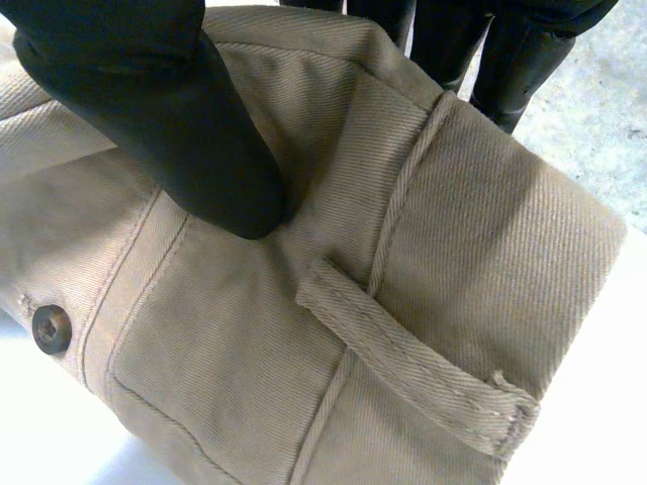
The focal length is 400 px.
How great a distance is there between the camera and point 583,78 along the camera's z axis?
1.835 feet

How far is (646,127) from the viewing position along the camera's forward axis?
546mm

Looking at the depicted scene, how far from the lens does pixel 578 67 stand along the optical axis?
1.830 feet

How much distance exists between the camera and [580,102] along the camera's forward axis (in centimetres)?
57.2

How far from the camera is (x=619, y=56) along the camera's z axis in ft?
1.740

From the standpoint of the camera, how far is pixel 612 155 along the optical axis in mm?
578

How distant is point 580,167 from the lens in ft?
1.983
